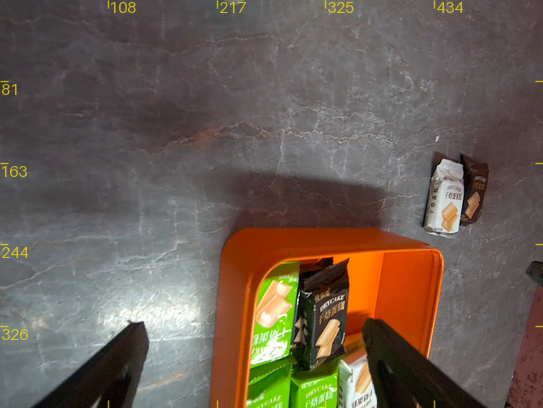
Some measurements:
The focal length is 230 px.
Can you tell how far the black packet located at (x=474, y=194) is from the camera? 31.2 centimetres.
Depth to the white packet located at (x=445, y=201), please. 28.5 centimetres.
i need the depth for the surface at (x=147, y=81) 13.6 centimetres.
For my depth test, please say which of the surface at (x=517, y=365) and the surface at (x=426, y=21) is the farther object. The surface at (x=517, y=365).
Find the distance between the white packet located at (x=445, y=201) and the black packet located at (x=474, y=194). 6.1 centimetres.
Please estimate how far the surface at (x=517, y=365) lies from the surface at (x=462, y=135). 56.2 centimetres.
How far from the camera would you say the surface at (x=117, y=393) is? 7.7 centimetres.
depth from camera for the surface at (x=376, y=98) 22.9 centimetres.
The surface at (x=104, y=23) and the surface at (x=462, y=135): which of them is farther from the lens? The surface at (x=462, y=135).
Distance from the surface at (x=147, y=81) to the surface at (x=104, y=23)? 3.3 centimetres.
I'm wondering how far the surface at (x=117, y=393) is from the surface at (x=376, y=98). 26.8 centimetres.
